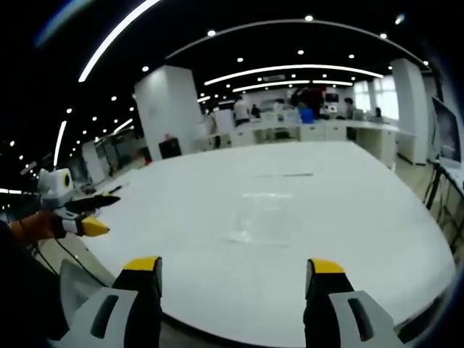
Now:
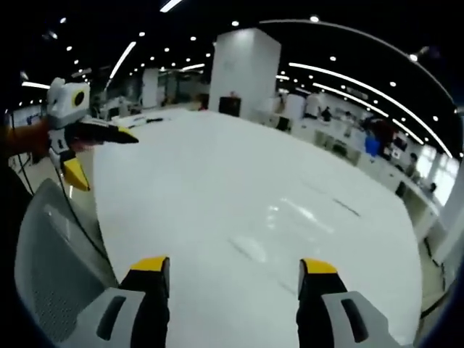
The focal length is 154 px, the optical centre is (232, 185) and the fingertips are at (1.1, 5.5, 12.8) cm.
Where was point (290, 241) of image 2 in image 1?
[267, 218]
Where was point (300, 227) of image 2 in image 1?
[271, 206]
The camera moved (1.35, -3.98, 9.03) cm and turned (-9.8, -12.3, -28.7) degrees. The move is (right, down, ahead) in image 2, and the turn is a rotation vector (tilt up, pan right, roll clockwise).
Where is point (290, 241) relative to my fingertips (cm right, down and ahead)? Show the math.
Match in image 1: (267, 218)
Lens distortion: too large to triangulate
Depth ≈ 28.8 cm
Right of the camera ≈ 12.0 cm
Down from the camera ≈ 11.7 cm
From the fingertips = (right, down, depth) - fingertips = (12.0, 11.7, 28.8) - (1.1, 5.5, 12.8) = (10.9, 6.2, 16.0) cm
Between the fingers? no
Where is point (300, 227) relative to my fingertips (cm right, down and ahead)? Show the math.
Match in image 1: (271, 206)
Lens distortion: too large to triangulate
Depth ≈ 32.5 cm
Right of the camera ≈ 15.8 cm
Down from the camera ≈ 9.8 cm
From the fingertips = (right, down, depth) - fingertips = (15.8, 9.8, 32.5) - (1.1, 5.5, 12.8) = (14.7, 4.3, 19.7) cm
Between the fingers? no
